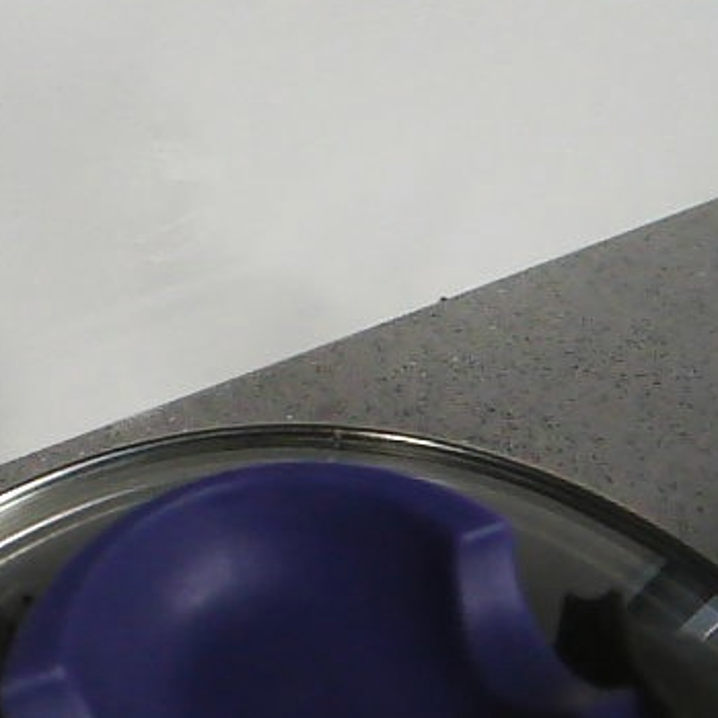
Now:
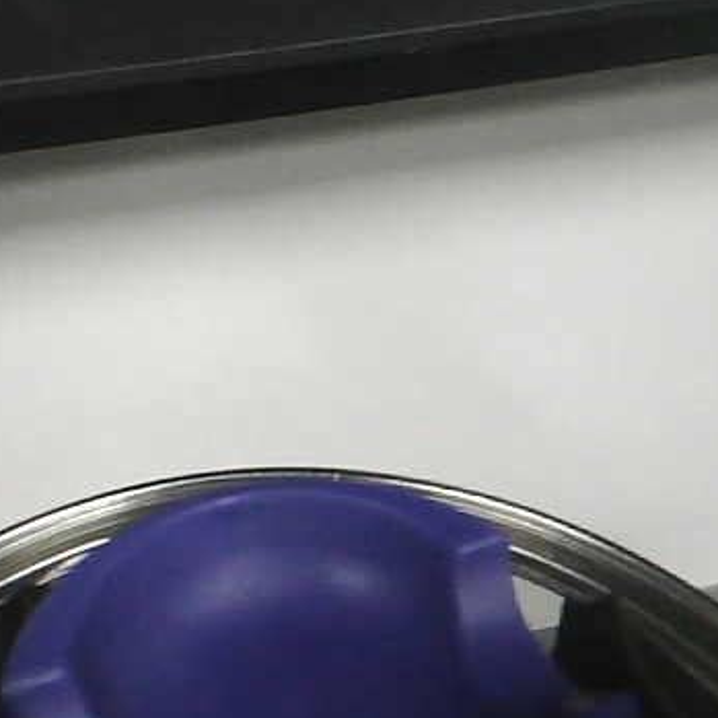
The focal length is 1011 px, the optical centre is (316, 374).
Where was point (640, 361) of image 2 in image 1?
out of view
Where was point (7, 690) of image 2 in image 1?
on the gripper
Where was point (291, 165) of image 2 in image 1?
out of view
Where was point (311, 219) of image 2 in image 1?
out of view
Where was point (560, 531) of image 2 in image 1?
moved
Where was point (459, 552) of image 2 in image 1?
moved
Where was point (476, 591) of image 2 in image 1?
moved
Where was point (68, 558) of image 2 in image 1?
moved
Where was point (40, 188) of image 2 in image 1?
out of view
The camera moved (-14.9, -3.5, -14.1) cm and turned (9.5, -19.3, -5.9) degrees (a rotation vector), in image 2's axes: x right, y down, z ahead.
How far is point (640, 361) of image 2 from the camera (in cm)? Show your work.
In image 1: out of view, so can't triangulate
Depth ≈ 47.6 cm
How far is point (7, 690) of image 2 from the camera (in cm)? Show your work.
In image 1: it moves with the camera, so can't triangulate
Depth ≈ 8.9 cm
